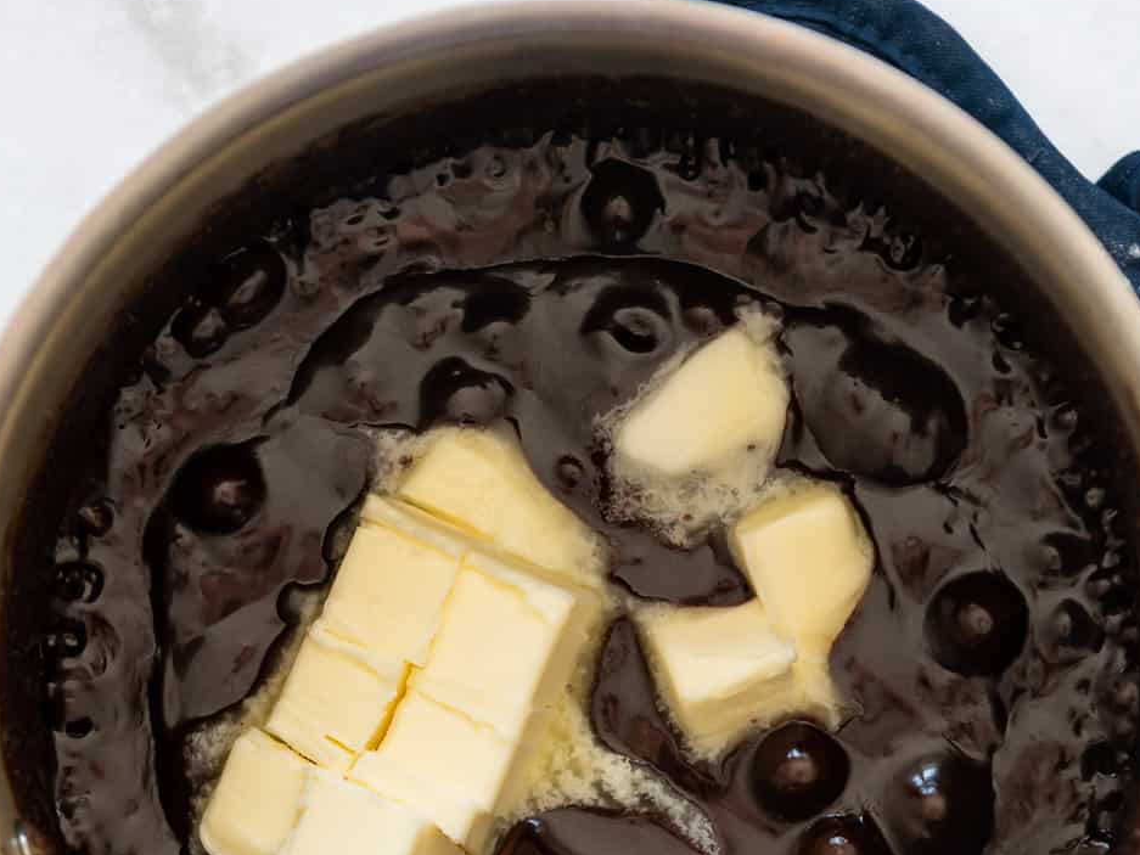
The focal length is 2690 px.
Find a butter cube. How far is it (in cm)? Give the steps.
Location: (498, 500)
Opposite edges: (424, 448), (599, 566)
Span in the image = sqrt((599 - 424)^2 + (566 - 448)^2) = 211 px
Physical span ≈ 3.5 cm
Depth = focal length * physical span / span in the image = 2690 * 3.5 / 211 = 44.6 cm
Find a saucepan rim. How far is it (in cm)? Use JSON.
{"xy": [366, 85], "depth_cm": 42.9}
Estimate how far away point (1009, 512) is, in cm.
44.5
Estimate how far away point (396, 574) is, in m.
0.440
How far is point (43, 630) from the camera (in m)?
0.449
